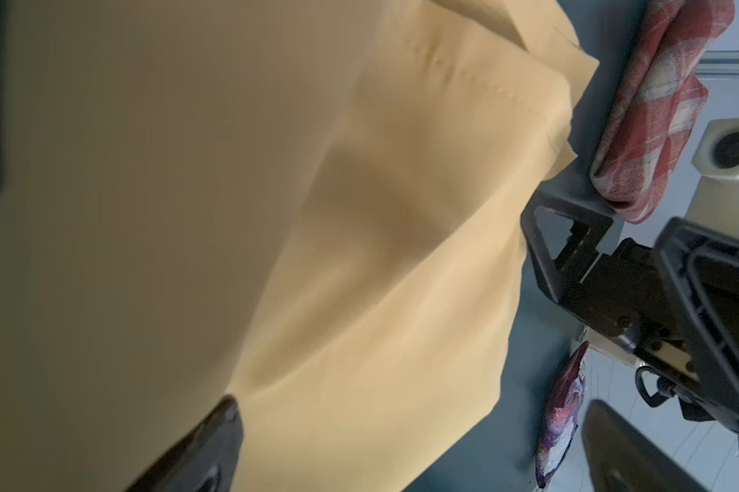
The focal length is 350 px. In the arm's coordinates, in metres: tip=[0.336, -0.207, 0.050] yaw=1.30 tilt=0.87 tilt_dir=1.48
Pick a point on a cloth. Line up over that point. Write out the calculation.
Cloth: at (660, 100)
Spot straight below the gripper: (325, 366)
Offset right in the picture ≈ 0.373 m
Offset up in the picture ≈ 0.079 m
Picture right, in the arm's axes = (cos(yaw), sin(yaw)) = (cos(1.30), sin(1.30)) = (0.267, 0.964)
Picture up, in the arm's axes = (-sin(yaw), cos(yaw)) = (-0.964, 0.267)
Move = offset right × picture right + offset up × picture up = 0.373 × (0.267, 0.964) + 0.079 × (-0.964, 0.267) = (0.023, 0.381) m
New position = tip + move = (0.336, -0.207) + (0.023, 0.381) = (0.359, 0.174) m
Length of the move = √(0.023² + 0.381²) = 0.382 m
Lined up before the move (within 0.02 m)? 0.382 ≥ 0.02, so no
